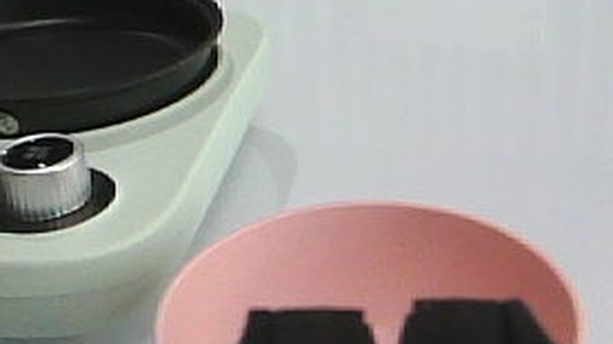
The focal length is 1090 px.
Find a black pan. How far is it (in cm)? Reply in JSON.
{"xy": [81, 49], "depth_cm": 54.6}
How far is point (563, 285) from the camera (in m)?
0.350
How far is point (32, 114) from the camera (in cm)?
44.6
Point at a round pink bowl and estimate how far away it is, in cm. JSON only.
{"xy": [372, 258], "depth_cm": 39.0}
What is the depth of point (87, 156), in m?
0.435
